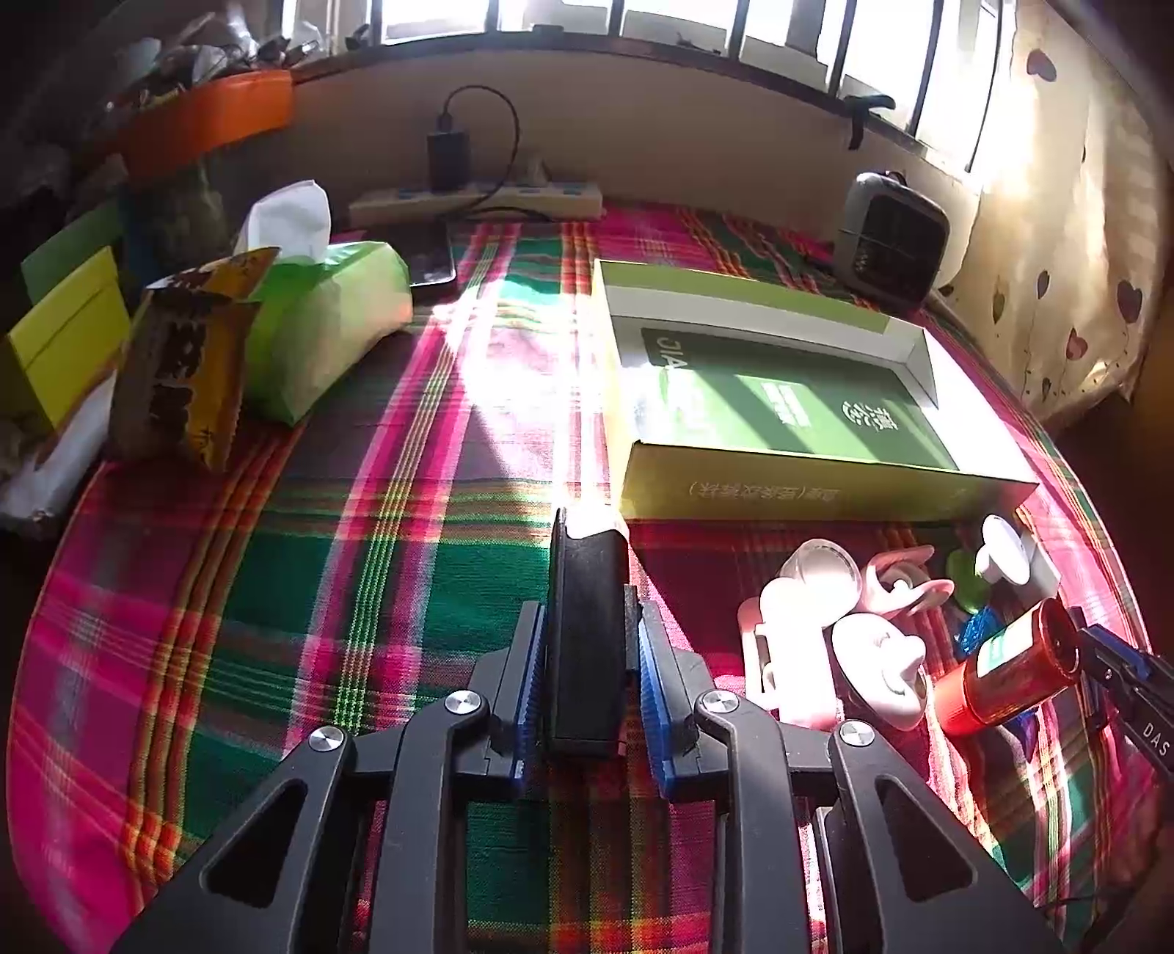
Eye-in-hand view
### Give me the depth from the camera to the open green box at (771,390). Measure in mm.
Around 214 mm

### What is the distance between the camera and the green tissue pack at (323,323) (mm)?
Around 164 mm

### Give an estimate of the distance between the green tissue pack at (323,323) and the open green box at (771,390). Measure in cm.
Around 21.7 cm

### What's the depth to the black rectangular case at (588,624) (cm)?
Around 10.3 cm

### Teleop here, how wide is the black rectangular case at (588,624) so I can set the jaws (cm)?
Around 1.9 cm

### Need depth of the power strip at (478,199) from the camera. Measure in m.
Around 0.353 m

